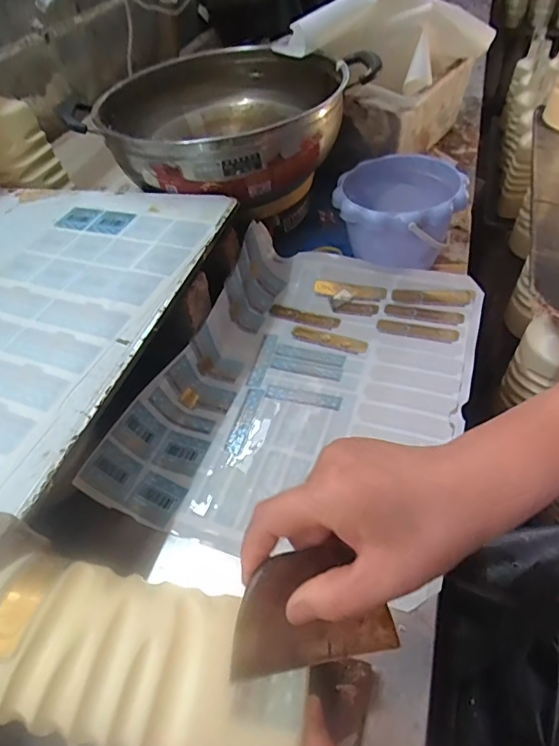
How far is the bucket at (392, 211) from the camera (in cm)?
63.3
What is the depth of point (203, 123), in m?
0.619
